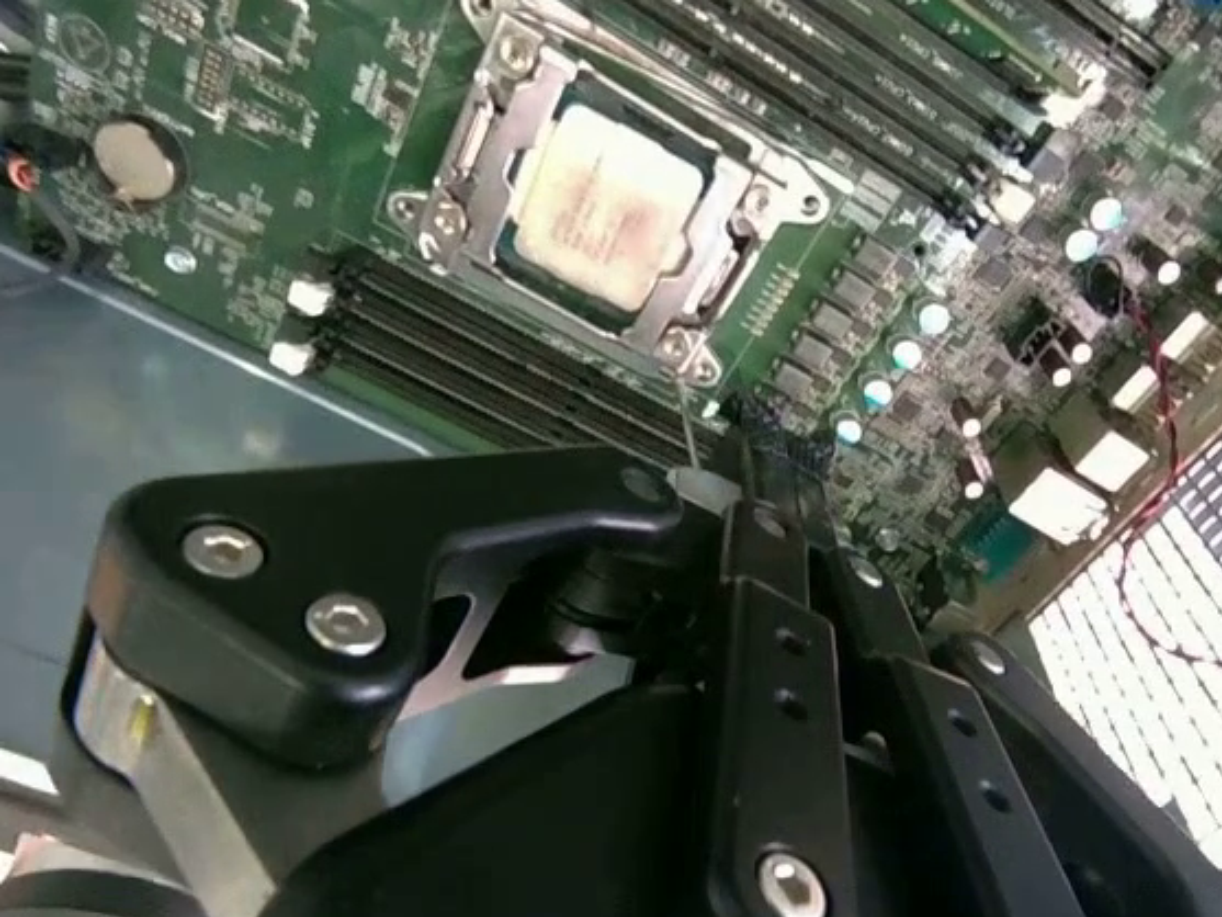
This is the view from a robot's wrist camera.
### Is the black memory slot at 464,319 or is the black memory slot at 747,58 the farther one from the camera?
The black memory slot at 464,319.

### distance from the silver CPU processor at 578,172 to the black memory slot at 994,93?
Roughly 10.4 centimetres.

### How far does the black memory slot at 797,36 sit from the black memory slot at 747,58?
Roughly 1.3 centimetres.

